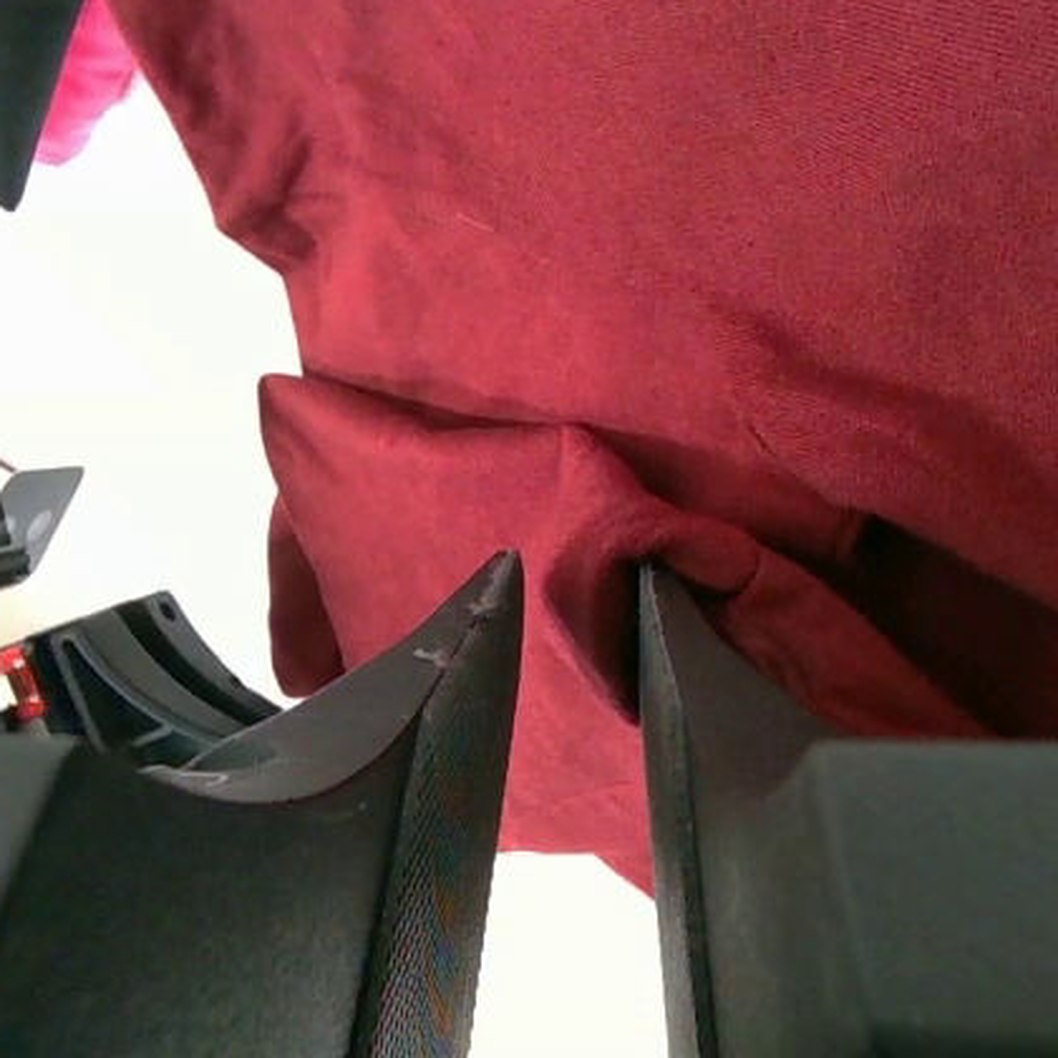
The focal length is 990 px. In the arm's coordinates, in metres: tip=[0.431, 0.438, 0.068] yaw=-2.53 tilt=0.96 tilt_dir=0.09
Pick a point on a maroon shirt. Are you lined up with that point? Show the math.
Maroon shirt: pixel (850, 175)
Going straight down, the gripper lands at: (578, 573)
Error right in the image: about 0.017 m
Error up in the image: about 0.058 m
Image right, in the arm's axes = (cos(yaw), sin(yaw)) = (cos(-2.53), sin(-2.53)) = (-0.819, -0.574)
Image up, in the arm's axes = (-sin(yaw), cos(yaw)) = (0.574, -0.819)
Move = error right * image right + error up * image up = 0.017 * (-0.819, -0.574) + 0.058 * (0.574, -0.819) = (0.019, -0.057) m
Target = tip + move = (0.431, 0.438) + (0.019, -0.057) = (0.450, 0.381) m
Length of the move = sqrt(0.019^2 + (-0.057)^2) = 0.060 m
Lined up (within 0.02 m)? 0.060 >= 0.02, so no
